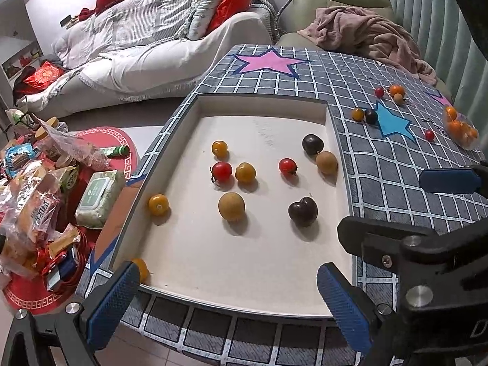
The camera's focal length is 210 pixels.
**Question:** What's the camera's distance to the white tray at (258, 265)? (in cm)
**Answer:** approx. 18.7 cm

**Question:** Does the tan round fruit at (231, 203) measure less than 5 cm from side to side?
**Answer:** yes

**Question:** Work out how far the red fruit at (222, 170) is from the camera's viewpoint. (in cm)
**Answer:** approx. 23.0 cm

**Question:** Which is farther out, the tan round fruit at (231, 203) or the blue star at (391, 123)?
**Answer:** the blue star

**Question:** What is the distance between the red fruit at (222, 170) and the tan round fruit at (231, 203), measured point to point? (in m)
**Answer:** approx. 0.048 m

